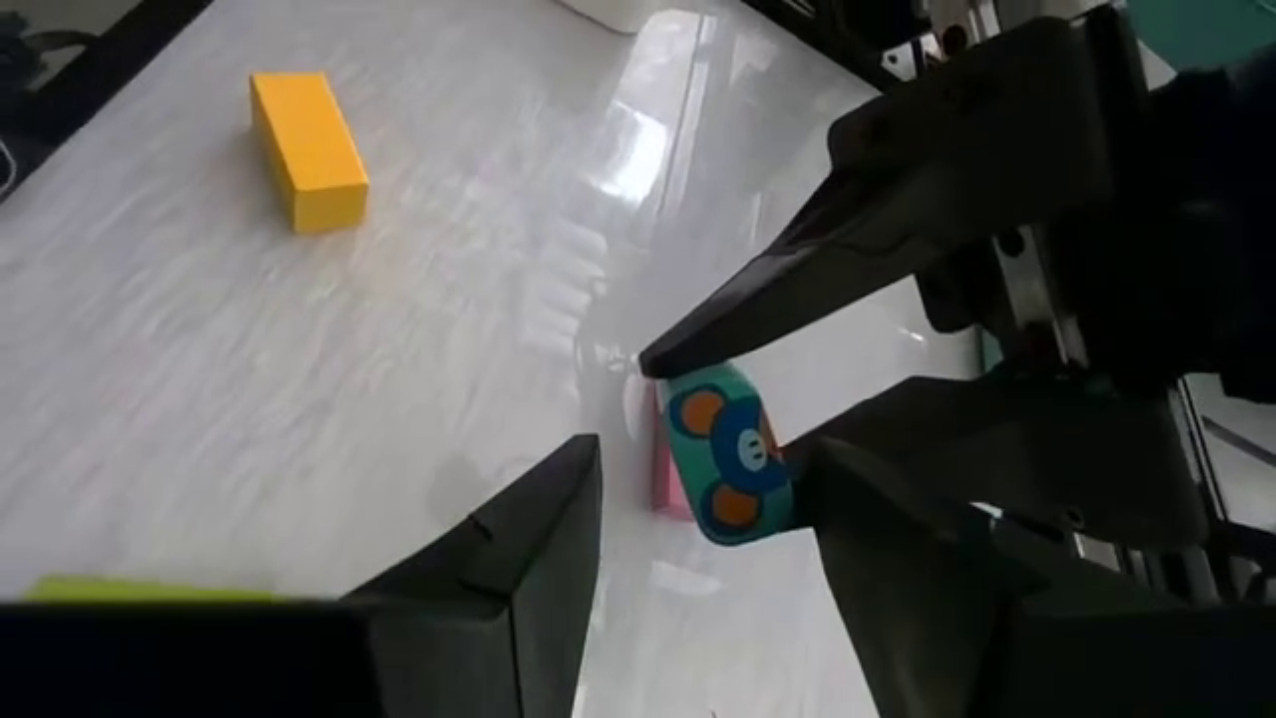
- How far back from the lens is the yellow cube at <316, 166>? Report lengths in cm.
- Around 25.9cm.
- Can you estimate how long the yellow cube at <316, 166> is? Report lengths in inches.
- Around 2.6in.
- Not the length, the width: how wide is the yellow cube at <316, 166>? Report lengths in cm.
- Around 3.4cm.
